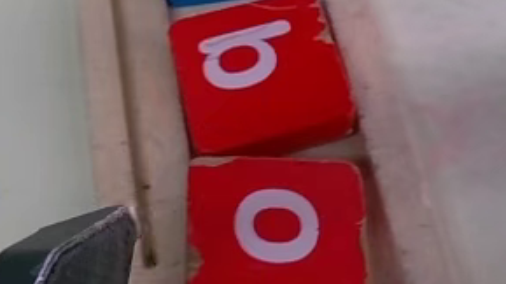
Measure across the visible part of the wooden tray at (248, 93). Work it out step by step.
True size ≈ 6.2 cm
Edges: (89, 115), (393, 74)
Size in the image = √((393 - 89)² + (115 - 74)²) = 307 px
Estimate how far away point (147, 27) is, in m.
0.148
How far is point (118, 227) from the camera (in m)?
0.093
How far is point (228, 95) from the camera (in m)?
0.133
